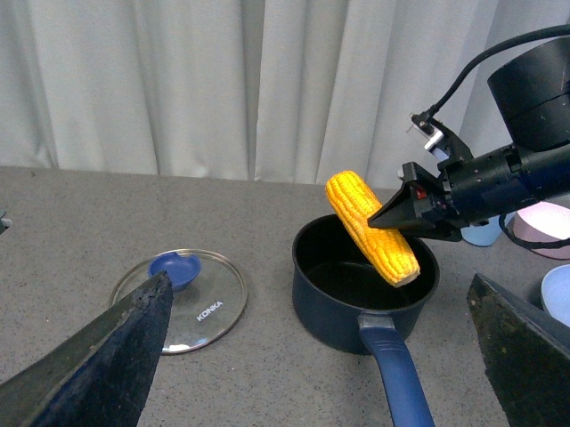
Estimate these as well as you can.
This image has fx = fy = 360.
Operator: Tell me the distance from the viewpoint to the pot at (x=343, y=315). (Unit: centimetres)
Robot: around 36.7cm
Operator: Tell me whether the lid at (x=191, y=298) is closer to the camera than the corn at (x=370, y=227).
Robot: no
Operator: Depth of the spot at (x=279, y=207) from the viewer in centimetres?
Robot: around 65.3cm
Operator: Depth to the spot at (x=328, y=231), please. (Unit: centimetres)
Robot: around 48.7cm
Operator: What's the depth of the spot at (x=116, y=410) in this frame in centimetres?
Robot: around 7.4cm
